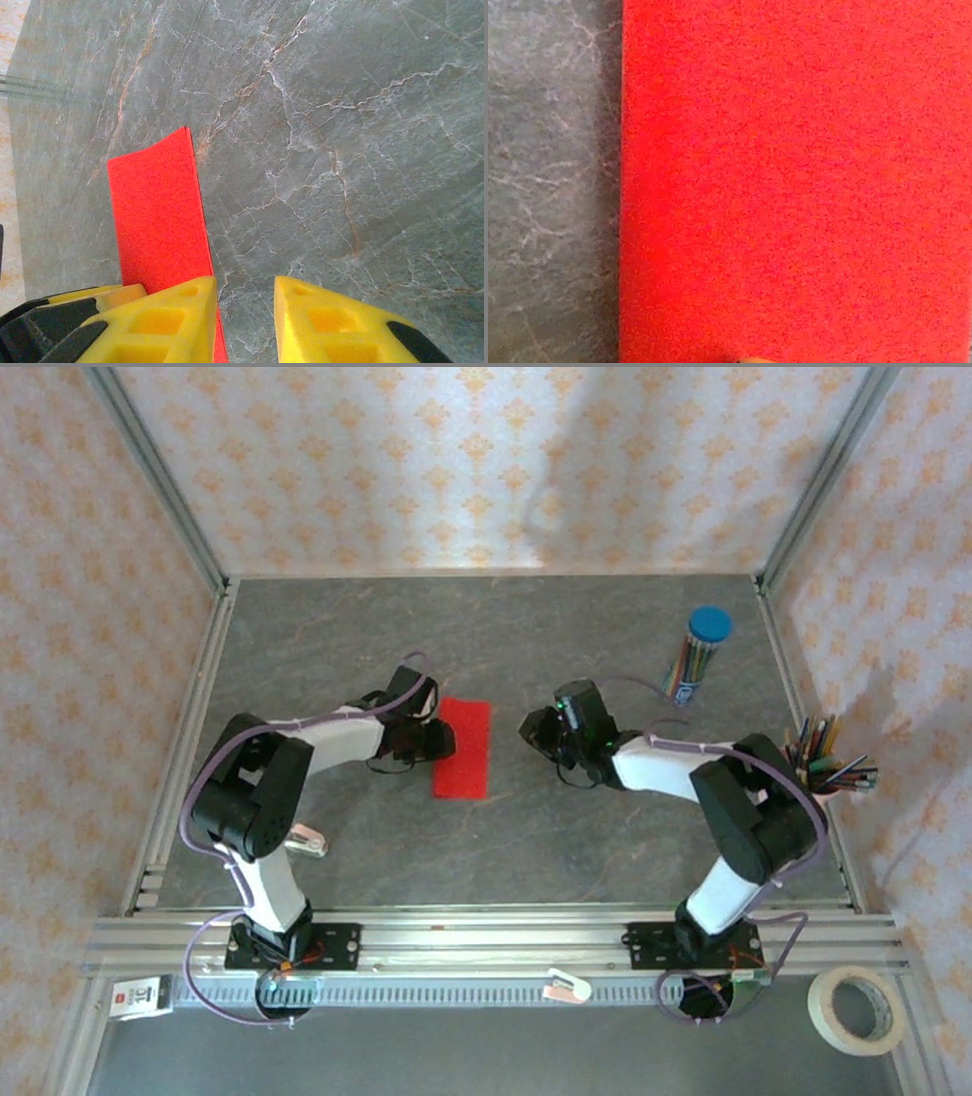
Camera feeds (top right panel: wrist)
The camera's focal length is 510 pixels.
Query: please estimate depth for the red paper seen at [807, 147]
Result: Approx. 10.4 cm
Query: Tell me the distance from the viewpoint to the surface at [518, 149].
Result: Approx. 7.8 cm
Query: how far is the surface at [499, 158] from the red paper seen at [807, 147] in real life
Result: Approx. 5.8 cm
